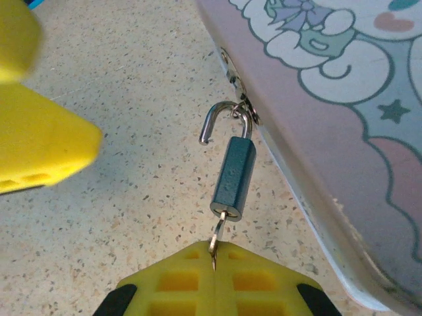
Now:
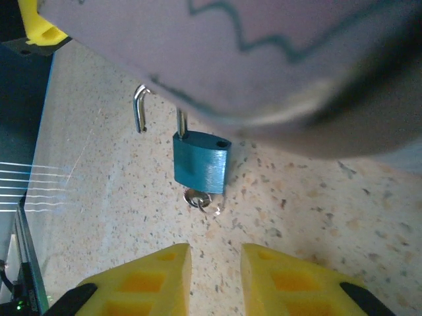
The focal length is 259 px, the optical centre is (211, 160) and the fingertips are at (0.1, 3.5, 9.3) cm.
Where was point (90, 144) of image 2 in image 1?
[89, 90]
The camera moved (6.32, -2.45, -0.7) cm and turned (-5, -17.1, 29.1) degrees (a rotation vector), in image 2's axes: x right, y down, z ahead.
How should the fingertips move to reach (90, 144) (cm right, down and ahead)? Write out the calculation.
Match in image 1: (89, 90)
Lens distortion: small
Corrected for the turn = (89, 90) rotated by (5, 17.1, -29.1) degrees = (148, 119)
Parallax in x = 148 - 90 = 58 px
Pixels from centre = 148 - 211 = -63 px
Depth = (focal length * move right - pixels from centre * move ahead) / parallax = (259 * 6.32 - (-63) * (-0.7)) / 58 = (1636.88 - 44.1) / 58 = 1592.78 / 58 = 27.5 cm
Right of the camera ≈ -13.1 cm
Down from the camera ≈ -1.7 cm
From the fingertips = (right, down, depth) - fingertips = (-13.1, -1.7, 27.5) - (0.1, 3.5, 9.3) = (-13.2, -5.2, 18.2) cm
Between the fingers? no
